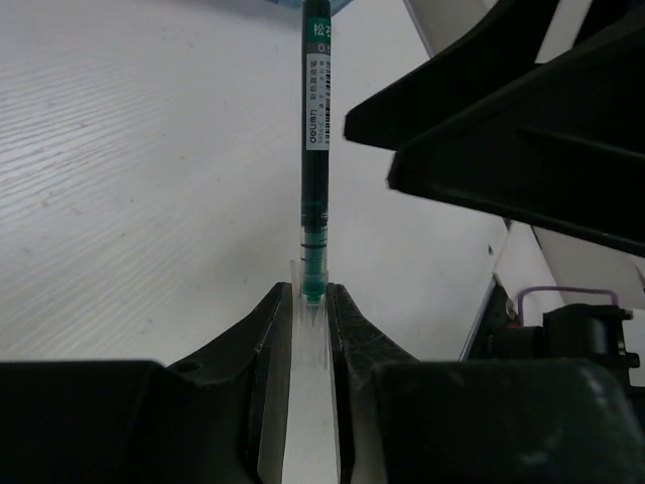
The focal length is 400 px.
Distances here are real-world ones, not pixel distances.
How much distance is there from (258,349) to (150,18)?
0.264 meters

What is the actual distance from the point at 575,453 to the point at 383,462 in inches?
0.58

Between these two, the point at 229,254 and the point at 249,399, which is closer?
the point at 249,399

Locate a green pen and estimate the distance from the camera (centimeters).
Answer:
(316, 152), 13.3 centimeters

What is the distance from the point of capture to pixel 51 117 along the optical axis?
20.6 centimetres

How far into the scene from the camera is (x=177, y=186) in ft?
0.814

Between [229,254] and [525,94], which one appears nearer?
[525,94]

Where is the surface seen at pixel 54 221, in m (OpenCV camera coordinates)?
(-0.137, -0.013, 0.198)

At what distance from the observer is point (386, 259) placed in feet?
1.265

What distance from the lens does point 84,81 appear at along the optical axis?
220mm

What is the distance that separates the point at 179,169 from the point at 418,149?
0.625 feet

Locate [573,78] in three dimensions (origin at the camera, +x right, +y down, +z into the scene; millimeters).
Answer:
(60, -41, 95)

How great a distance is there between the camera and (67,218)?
0.202 metres

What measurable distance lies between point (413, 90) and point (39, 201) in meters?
0.187

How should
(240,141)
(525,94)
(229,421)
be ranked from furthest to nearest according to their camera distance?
(240,141) → (525,94) → (229,421)

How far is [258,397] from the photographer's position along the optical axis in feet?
0.224

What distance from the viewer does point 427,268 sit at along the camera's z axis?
43.7 cm

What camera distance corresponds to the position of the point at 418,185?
106mm
